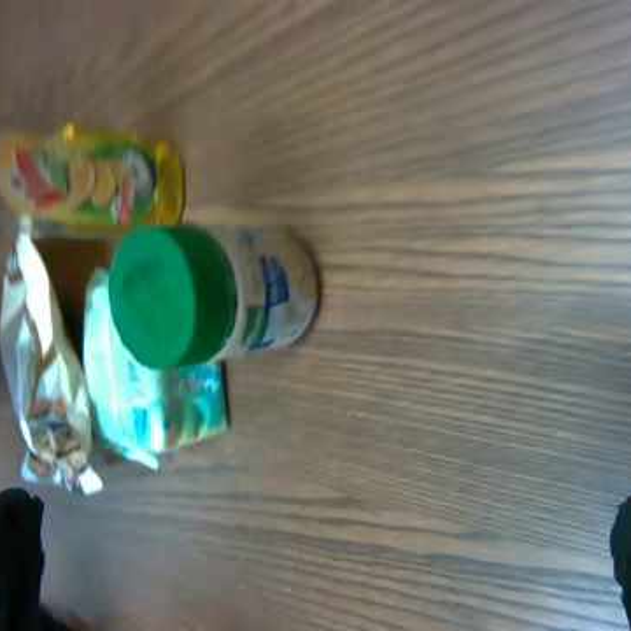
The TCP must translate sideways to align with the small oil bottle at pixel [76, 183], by 14.5 centimetres left.
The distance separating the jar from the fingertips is 16.6 centimetres.
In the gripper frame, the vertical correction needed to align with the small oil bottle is 0.8 centimetres up.
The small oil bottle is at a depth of 30.6 centimetres.
